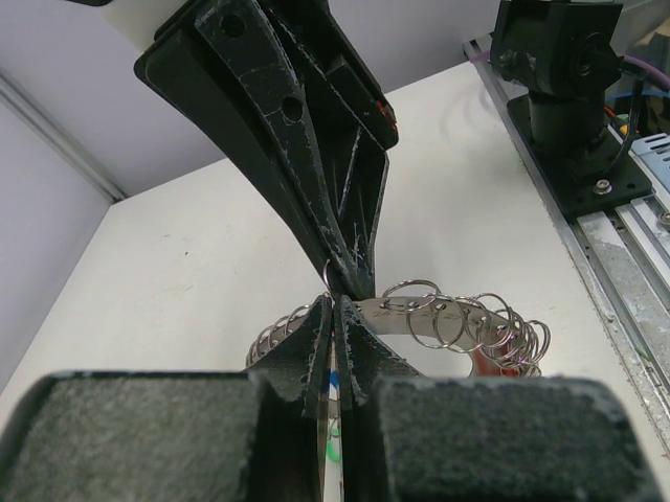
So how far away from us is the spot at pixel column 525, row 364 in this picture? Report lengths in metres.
0.181
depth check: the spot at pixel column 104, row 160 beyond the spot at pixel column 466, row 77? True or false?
True
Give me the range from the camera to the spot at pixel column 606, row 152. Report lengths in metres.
0.376
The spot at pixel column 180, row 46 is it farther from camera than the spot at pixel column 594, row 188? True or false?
False
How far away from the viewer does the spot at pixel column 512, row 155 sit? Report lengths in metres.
0.434
